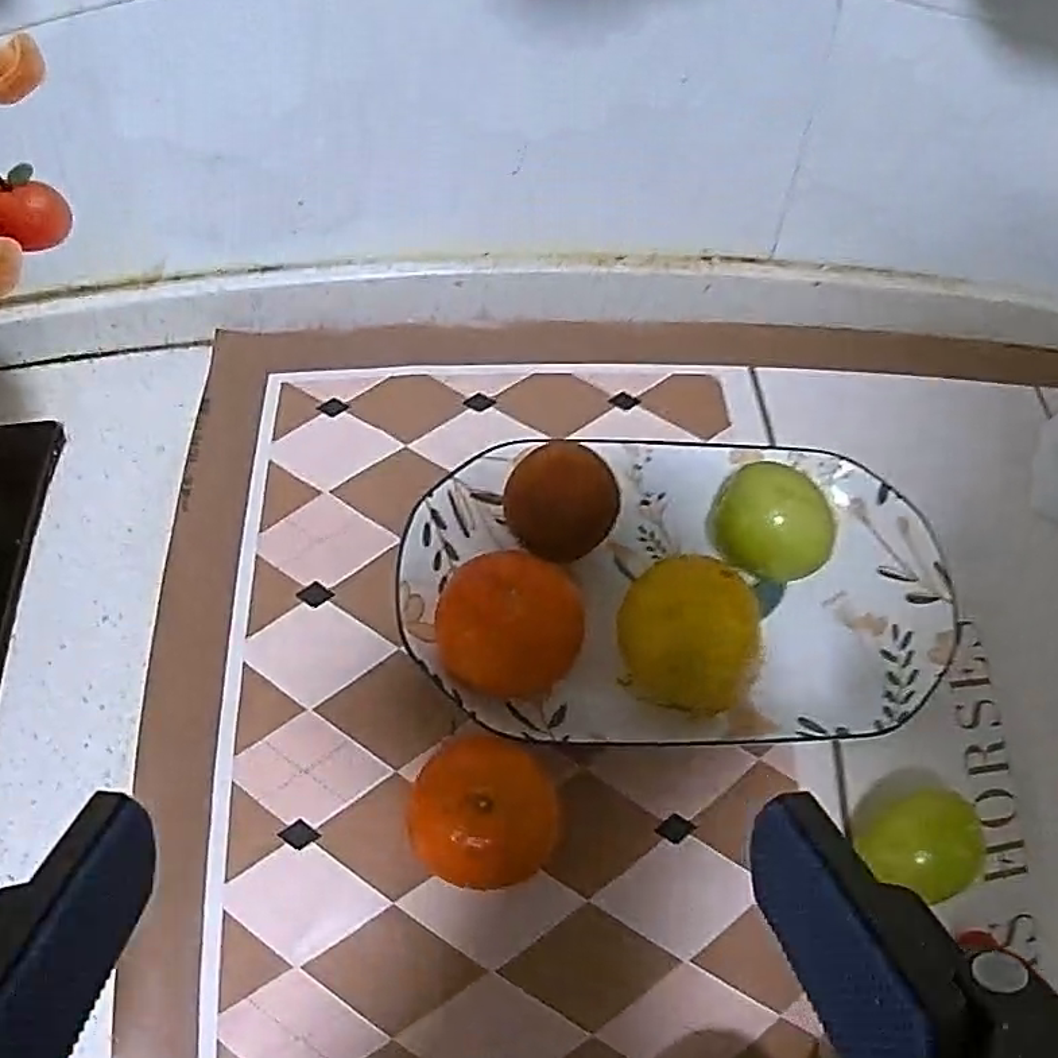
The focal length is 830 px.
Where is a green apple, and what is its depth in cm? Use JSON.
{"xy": [775, 526], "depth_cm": 35.2}
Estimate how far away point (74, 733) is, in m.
0.376
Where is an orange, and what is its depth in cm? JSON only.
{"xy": [506, 611], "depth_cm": 33.5}
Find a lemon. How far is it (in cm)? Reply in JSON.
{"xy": [685, 623], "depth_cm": 32.4}
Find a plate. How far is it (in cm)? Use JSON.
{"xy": [864, 635], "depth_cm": 37.3}
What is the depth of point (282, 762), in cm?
36.6
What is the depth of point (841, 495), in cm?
40.1
